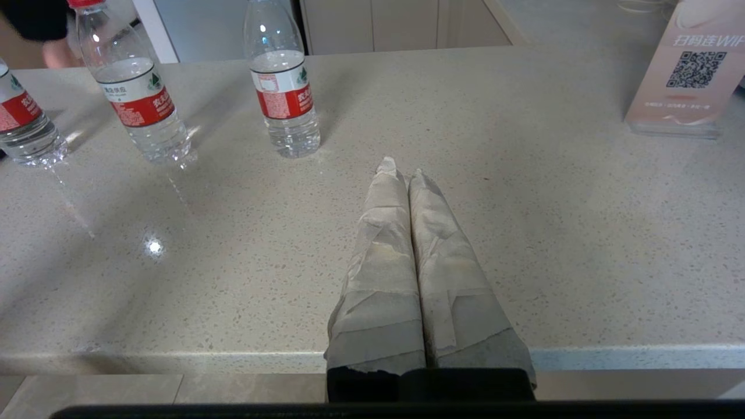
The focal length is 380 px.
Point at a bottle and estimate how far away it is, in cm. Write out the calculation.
Location: (272, 42)
Endpoints: (254, 84), (306, 69)
Size in the image = sqrt((306 - 254)**2 + (84 - 69)**2) = 54 px
True size ~ 5.9 cm
Distance = focal length * true size / size in the image = 380 * 5.9 / 54 = 41.5 cm
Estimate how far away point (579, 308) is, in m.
0.309
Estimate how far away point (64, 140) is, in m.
0.516
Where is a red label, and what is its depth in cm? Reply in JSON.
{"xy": [146, 111], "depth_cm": 43.6}
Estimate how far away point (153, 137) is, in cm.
45.8
